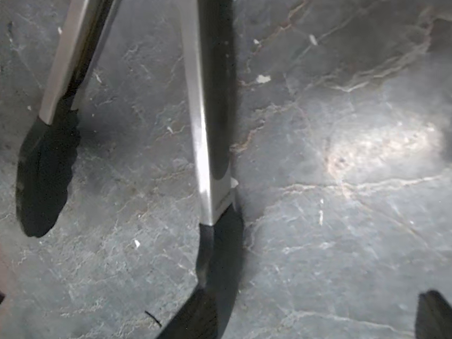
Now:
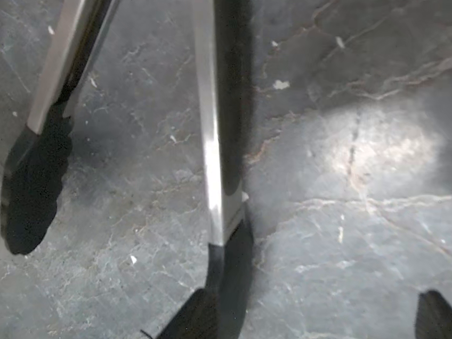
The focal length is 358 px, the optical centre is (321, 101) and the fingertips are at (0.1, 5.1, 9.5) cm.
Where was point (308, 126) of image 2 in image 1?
[288, 116]
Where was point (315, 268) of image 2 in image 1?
[299, 249]
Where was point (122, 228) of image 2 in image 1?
[126, 214]
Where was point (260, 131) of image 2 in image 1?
[246, 122]
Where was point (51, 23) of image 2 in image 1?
[60, 24]
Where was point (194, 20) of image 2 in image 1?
[181, 19]
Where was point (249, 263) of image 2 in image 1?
[240, 245]
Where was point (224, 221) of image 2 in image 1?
[213, 203]
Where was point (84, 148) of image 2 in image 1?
[91, 139]
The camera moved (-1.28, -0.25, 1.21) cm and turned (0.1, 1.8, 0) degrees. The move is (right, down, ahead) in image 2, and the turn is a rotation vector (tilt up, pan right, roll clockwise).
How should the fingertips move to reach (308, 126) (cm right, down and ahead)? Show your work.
In image 1: (288, 116)
Lens distortion: small
With the camera's turn undone = (288, 116) rotated by (-0.1, -1.8, 0) degrees = (277, 117)
Parallax in x = 277 − 308 = -31 px
Pixels from centre = 277 − 321 = -44 px
Depth = (focal length × move right − pixels from centre × move ahead) / parallax = (358 × (-1.28) − (-44) × 1.21) / (-31) = (-458.24 − (-53.24)) / (-31) = -405 / (-31) = 13.1 cm
Right of the camera = (x − centre x) × depth / focal length = (308 − 321) × 13.1 / 358 = -0.5 cm
Down from the camera = (y − centre y) × depth / focal length = (126 − 101) × 13.1 / 358 = 0.9 cm
Offset = (right, down, depth) − fingertips = (-0.5, 0.9, 13.1) − (0.1, 5.1, 9.5) = (-0.6, -4.2, 3.6) cm
Between the fingers? no
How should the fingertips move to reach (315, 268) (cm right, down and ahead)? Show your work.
In image 1: (299, 249)
Lens distortion: small
With the camera's turn undone = (299, 249) rotated by (-0.1, -1.8, 0) degrees = (288, 250)
Parallax in x = 288 − 315 = -27 px
Pixels from centre = 288 − 321 = -33 px
Depth = (focal length × move right − pixels from centre × move ahead) / parallax = (358 × (-1.28) − (-33) × 1.21) / (-27) = (-458.24 − (-39.93)) / (-27) = -418.31 / (-27) = 15.5 cm
Right of the camera ≈ -0.3 cm
Down from the camera ≈ 6.8 cm
Offset = (right, down, depth) − fingertips = (-0.3, 6.8, 15.5) − (0.1, 5.1, 9.5) = (-0.4, 1.7, 6.0) cm
Between the fingers? no
